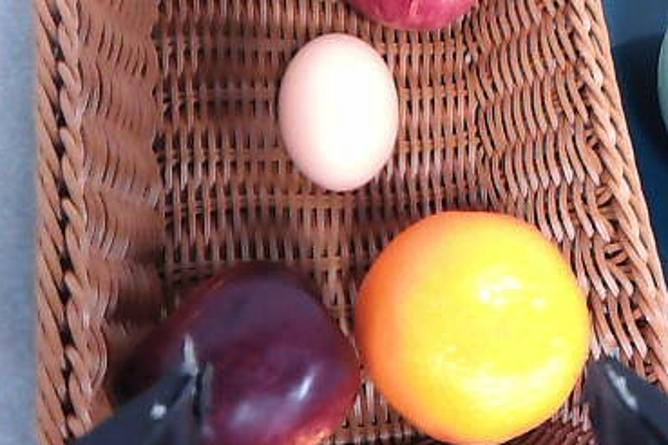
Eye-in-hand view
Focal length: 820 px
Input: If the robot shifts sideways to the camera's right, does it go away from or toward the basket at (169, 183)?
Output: away from
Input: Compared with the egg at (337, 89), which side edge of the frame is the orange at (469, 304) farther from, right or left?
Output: left
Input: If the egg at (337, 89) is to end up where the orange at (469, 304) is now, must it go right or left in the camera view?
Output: right
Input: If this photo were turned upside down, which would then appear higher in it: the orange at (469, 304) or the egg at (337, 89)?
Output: the orange
